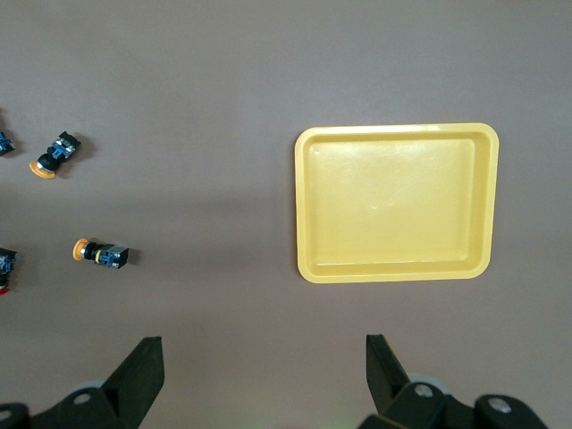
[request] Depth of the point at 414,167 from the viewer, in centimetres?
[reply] roughly 59.0 centimetres
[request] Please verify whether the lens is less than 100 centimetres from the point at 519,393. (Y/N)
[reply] Y
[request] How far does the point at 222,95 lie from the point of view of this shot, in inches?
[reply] roughly 22.4 inches
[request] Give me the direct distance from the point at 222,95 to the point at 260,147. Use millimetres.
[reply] roughly 104 millimetres
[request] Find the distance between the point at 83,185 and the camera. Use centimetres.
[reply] roughly 59.6 centimetres
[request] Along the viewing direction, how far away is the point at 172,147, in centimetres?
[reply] roughly 58.4 centimetres
